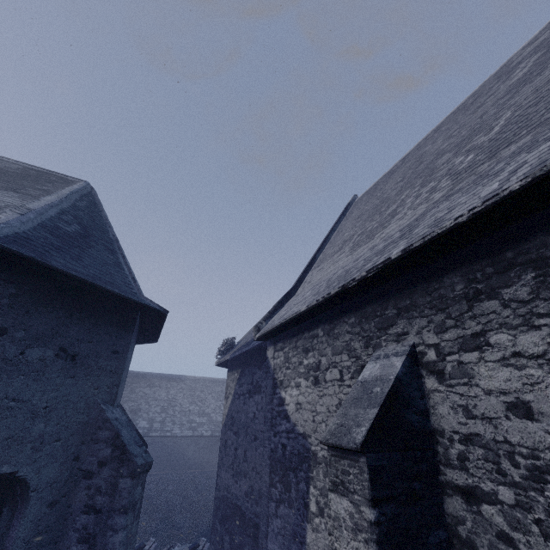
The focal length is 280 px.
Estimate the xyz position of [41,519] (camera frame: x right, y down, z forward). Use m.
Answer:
(-3.92, 4.10, 4.62)

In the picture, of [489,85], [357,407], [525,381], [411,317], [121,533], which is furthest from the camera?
[489,85]

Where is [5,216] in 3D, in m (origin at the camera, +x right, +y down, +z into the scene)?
(-5.01, -1.08, 5.11)

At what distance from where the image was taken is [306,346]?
588 cm

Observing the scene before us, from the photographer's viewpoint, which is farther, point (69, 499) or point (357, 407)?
point (69, 499)

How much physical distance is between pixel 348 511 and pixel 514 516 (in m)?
1.37

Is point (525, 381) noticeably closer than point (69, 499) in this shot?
Yes

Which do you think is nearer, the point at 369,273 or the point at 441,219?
the point at 441,219

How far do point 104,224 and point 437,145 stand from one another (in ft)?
30.9

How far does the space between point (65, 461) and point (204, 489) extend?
18031mm

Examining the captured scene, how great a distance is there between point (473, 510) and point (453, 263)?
2.46m

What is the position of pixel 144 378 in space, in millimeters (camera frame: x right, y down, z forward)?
(-15431, 12274, 32594)

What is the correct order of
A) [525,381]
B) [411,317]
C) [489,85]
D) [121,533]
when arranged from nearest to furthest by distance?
1. [525,381]
2. [411,317]
3. [121,533]
4. [489,85]

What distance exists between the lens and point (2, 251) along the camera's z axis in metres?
4.49

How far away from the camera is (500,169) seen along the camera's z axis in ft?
10.1

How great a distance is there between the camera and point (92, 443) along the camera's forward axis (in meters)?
5.37

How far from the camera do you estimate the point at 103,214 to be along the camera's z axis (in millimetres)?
8562

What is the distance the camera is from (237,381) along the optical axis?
37.0 ft

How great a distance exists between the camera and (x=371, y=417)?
9.42ft

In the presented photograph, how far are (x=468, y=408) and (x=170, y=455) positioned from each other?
1207 inches

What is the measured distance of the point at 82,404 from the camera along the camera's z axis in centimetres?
546

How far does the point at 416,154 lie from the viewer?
27.1 feet

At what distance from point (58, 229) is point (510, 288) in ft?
26.6
